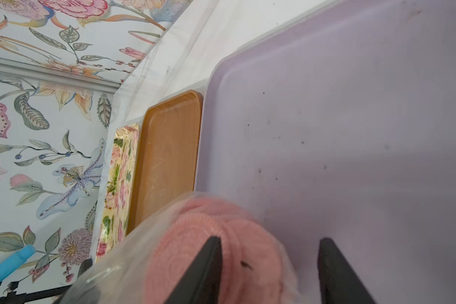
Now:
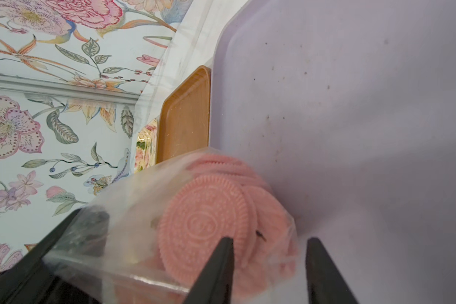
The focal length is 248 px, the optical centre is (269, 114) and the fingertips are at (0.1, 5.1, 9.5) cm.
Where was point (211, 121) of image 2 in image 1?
[199, 154]
